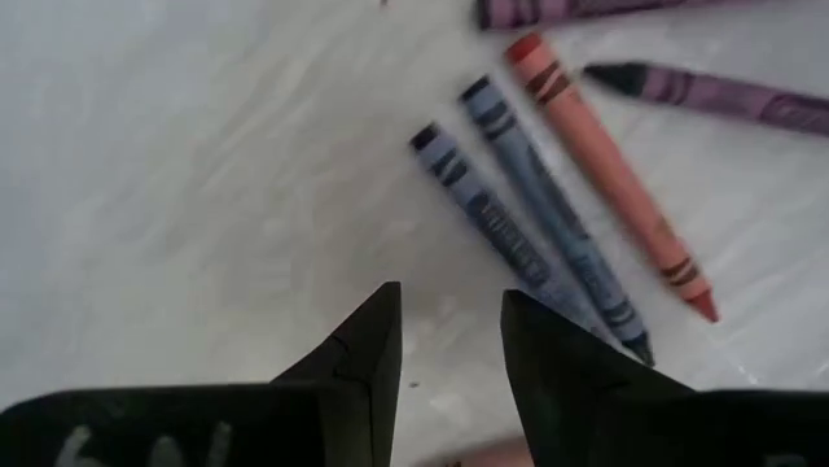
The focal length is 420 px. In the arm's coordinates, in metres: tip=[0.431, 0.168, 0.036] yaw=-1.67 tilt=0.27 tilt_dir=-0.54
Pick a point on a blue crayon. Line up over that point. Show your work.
Blue crayon: at (487, 109)
Where the gripper would land: (444, 290)
Offset right in the picture ≈ 0.009 m
Offset up in the picture ≈ 0.051 m
Picture right, in the arm's axes = (cos(yaw), sin(yaw)) = (cos(-1.67), sin(-1.67)) = (-0.099, -0.995)
Picture up, in the arm's axes = (-sin(yaw), cos(yaw)) = (0.995, -0.099)
Move = offset right · picture right + offset up · picture up = 0.009 · (-0.099, -0.995) + 0.051 · (0.995, -0.099) = (0.050, -0.014) m
Goal = tip + move = (0.431, 0.168) + (0.050, -0.014) = (0.481, 0.154) m
Distance to move = √(0.050² + (-0.014)²) = 0.052 m
Lined up before the move (within 0.02 m)? 0.052 ≥ 0.02, so no
